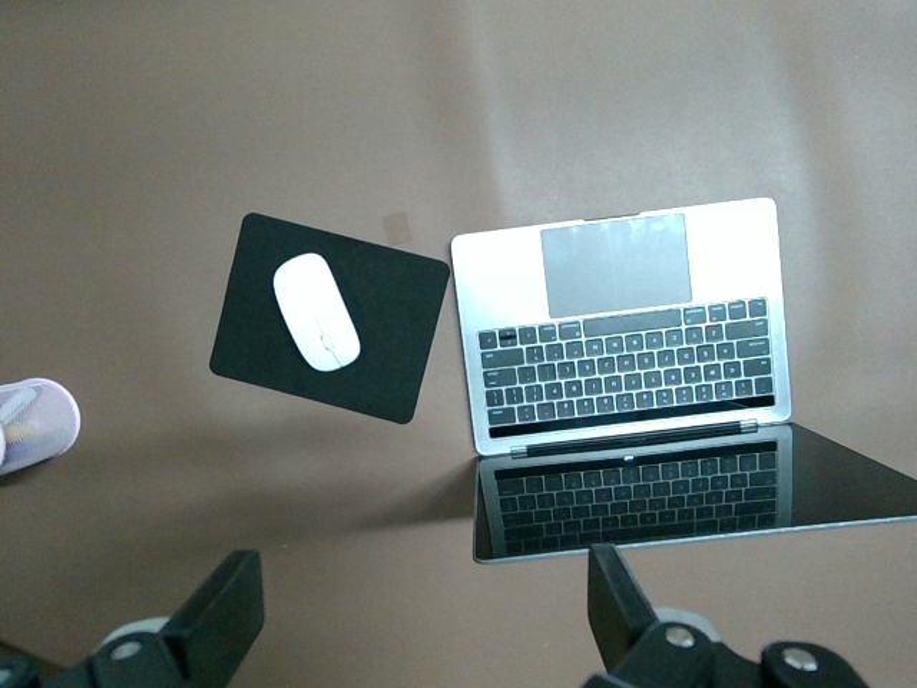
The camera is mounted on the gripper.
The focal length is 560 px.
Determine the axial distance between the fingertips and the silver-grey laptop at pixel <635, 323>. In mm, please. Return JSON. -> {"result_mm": 365}
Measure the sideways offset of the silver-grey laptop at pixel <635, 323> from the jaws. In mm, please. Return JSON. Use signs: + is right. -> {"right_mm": 172}
